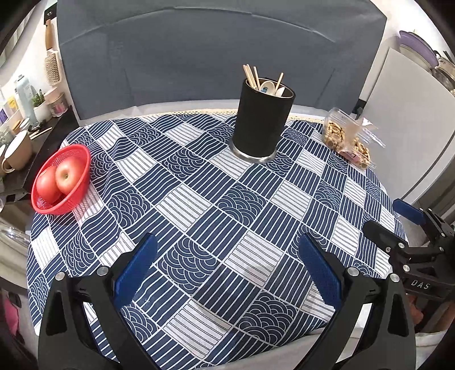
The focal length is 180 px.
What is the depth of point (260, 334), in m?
0.185
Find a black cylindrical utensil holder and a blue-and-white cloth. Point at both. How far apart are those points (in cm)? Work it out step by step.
Black cylindrical utensil holder: at (263, 114), depth ≈ 30.1 cm
Blue-and-white cloth: at (228, 291), depth ≈ 22.6 cm
Gap across the image ≈ 29.3 cm
Depth gap = 30.1 - 22.6 = 7.5 cm
Distance = sqrt(gap across the image^2 + depth gap^2) = sqrt(29.3^2 + 7.5^2) = 30.2 cm
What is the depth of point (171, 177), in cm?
33.5
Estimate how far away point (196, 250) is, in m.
0.258
